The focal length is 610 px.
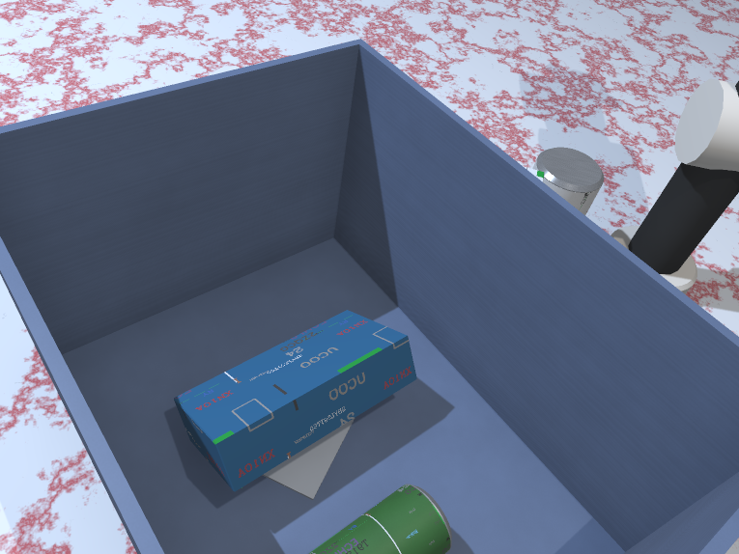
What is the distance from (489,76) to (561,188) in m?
0.41

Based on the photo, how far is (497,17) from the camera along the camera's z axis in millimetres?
1052

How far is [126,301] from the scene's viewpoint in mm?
512

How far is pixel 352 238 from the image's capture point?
0.61 m

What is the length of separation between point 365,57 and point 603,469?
36.2 centimetres

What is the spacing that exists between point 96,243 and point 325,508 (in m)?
0.26

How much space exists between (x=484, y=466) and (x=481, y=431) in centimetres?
3.1

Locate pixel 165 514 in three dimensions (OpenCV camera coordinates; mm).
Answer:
(-146, 170, 434)

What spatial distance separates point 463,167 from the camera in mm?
440

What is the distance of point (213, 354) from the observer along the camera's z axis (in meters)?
0.53

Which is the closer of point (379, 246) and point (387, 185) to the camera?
point (387, 185)

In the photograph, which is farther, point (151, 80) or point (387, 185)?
point (151, 80)

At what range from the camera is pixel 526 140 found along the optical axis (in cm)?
81.6

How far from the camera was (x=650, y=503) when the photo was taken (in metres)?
0.42

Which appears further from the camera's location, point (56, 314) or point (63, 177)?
point (56, 314)

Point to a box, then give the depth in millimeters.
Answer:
(294, 395), 425 millimeters

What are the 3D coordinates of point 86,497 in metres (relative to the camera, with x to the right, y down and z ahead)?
(-0.204, 0.159, 0.438)

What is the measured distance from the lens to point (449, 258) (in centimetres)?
49.5
